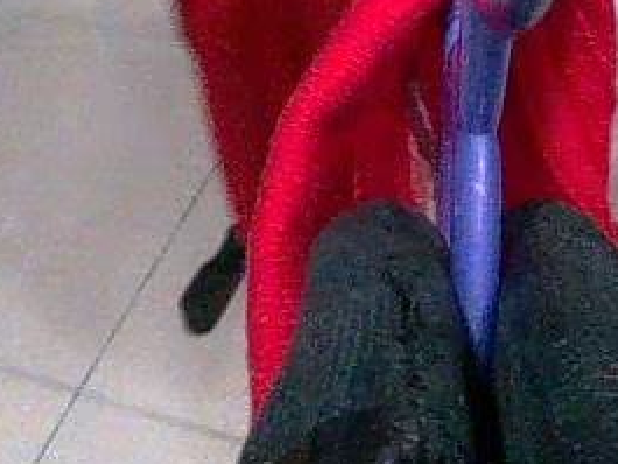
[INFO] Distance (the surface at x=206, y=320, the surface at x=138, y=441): 13 cm
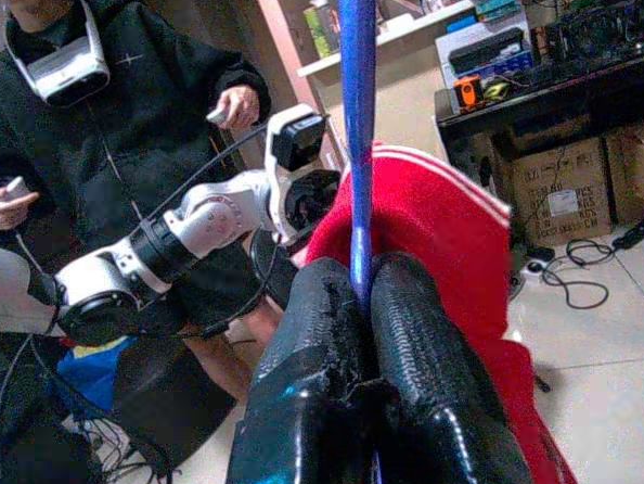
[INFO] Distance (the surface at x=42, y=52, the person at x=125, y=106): 20 cm
